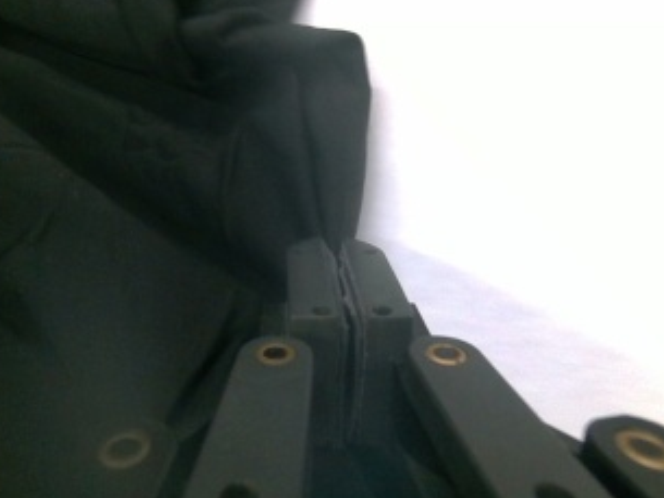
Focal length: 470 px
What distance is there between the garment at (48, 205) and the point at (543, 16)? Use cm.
17.1 cm.
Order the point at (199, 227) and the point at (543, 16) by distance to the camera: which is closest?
The point at (199, 227).
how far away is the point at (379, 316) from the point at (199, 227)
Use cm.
7.7 cm.
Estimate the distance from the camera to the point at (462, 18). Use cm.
16.5 cm.
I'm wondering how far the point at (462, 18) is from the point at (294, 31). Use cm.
6.5 cm.
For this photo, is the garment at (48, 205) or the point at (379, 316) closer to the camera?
The point at (379, 316).
